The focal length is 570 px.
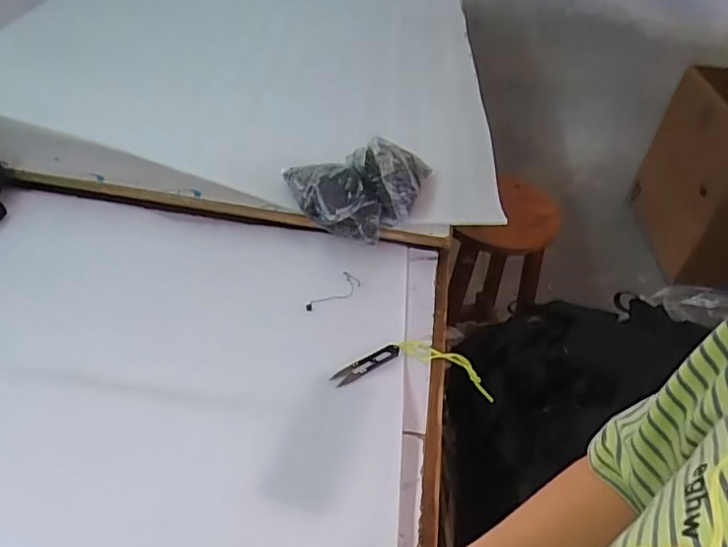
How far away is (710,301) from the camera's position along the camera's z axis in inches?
41.77

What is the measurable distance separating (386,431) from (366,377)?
0.073m

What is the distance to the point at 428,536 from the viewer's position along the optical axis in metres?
0.580

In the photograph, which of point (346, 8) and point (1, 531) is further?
point (1, 531)

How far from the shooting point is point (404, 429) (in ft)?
2.170

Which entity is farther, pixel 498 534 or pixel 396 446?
pixel 396 446

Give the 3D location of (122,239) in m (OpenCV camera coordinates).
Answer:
(-0.359, -0.051, 0.846)

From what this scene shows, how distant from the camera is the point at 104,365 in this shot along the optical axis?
0.697m

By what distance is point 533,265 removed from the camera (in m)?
1.328

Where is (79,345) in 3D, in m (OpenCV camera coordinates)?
(-0.362, 0.091, 0.724)

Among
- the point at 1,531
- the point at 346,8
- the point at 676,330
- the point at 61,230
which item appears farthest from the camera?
the point at 676,330

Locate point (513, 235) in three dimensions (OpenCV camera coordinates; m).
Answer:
(0.297, -0.076, 1.132)

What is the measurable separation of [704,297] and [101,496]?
40.99 inches

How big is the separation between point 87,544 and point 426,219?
0.600 metres

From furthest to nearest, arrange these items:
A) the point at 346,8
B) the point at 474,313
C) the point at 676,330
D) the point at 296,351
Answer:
1. the point at 474,313
2. the point at 676,330
3. the point at 296,351
4. the point at 346,8

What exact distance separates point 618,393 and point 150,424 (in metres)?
0.670

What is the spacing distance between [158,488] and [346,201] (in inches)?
17.52

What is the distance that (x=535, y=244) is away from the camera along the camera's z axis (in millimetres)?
1226

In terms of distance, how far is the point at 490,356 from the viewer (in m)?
1.007

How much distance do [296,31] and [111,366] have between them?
46.1 cm

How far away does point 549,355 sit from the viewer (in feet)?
2.905

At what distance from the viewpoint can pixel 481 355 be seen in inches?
39.69
